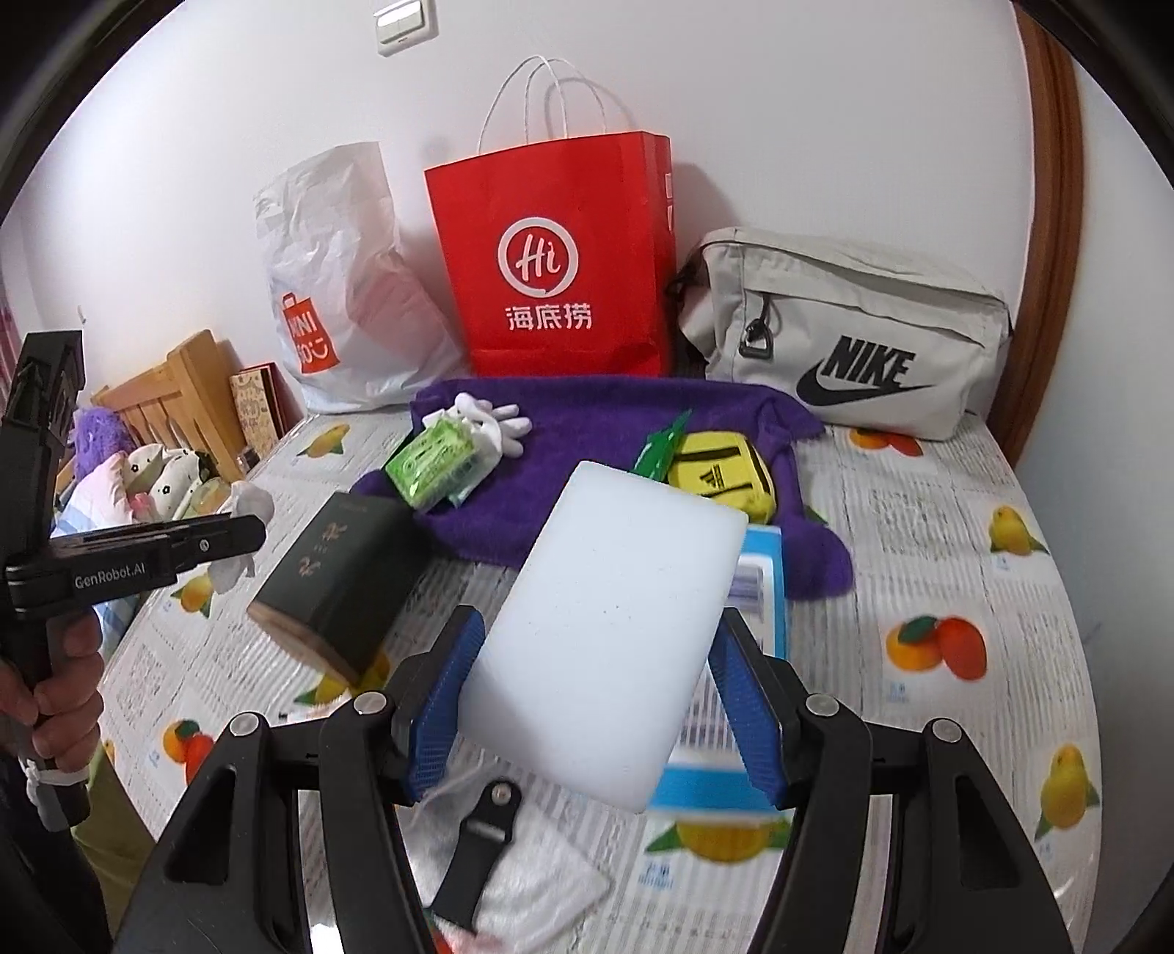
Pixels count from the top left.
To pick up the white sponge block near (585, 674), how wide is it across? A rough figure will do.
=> 5 centimetres
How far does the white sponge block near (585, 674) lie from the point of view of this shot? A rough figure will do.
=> 9 centimetres
